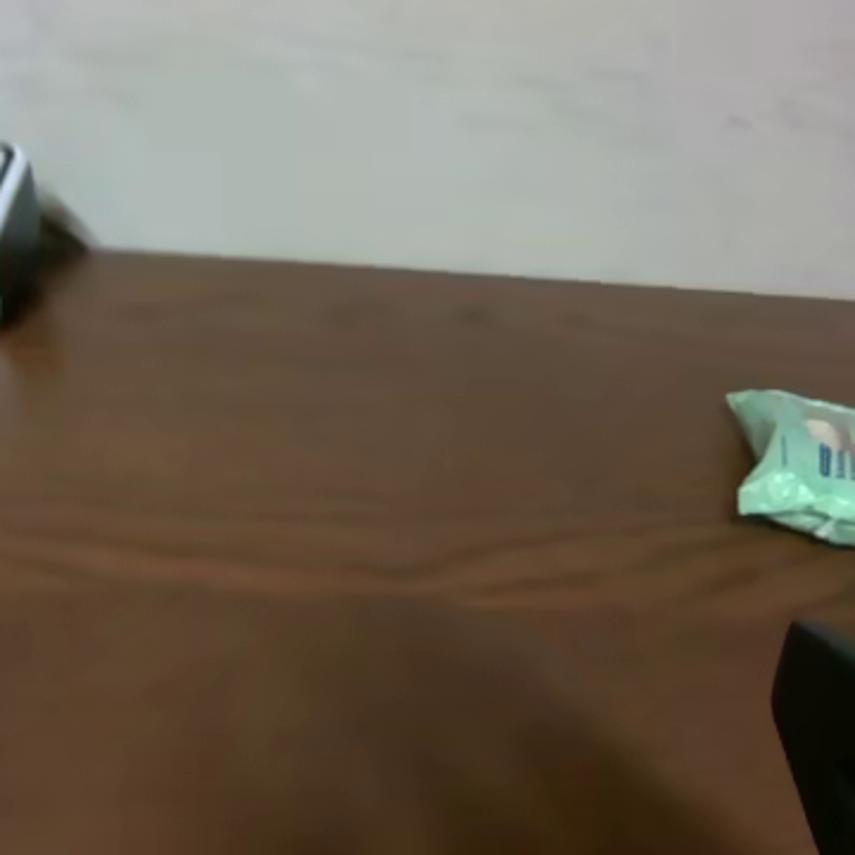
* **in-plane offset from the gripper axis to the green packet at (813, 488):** Right by 21 cm, down by 10 cm
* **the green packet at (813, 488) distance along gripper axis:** 24 cm
